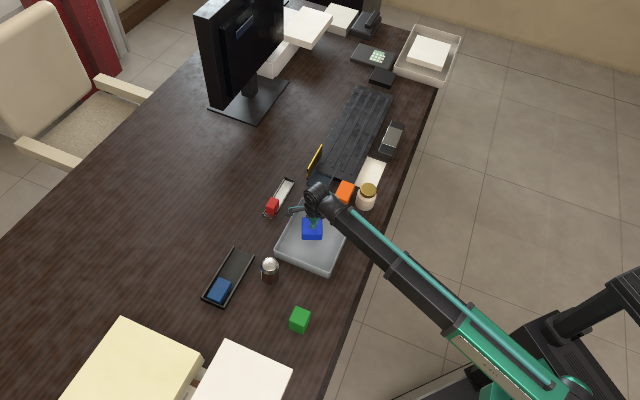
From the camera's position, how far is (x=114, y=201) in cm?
156.3

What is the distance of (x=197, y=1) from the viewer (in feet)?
12.511

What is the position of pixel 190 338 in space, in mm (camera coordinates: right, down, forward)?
(-413, 442, 1286)

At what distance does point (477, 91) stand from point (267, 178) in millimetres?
2388

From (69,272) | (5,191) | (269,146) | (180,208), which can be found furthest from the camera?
(5,191)

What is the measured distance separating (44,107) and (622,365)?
10.463 feet

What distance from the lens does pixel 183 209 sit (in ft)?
5.134

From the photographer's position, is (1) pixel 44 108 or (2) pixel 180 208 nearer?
(2) pixel 180 208

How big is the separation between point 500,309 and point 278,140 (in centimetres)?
153.2

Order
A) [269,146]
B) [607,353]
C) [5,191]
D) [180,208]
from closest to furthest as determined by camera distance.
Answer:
[180,208]
[269,146]
[607,353]
[5,191]

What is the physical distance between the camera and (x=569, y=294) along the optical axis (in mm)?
2318

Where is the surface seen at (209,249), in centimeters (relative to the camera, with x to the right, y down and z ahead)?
(-40.4, 18.1, 147.3)

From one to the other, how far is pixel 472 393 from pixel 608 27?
3.390 m

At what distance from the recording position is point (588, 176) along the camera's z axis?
112.98 inches

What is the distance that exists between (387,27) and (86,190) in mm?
1852

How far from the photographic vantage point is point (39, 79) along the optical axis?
6.120 feet

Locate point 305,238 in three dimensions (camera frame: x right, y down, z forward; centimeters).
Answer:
(-5.2, 13.9, 145.6)

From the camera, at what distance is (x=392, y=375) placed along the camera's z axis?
1990 millimetres

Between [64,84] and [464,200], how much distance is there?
2.388m

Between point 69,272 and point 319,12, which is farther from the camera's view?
point 319,12

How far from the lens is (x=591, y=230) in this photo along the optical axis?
2595 millimetres

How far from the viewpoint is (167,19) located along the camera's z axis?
360.7cm

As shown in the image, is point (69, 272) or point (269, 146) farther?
point (269, 146)
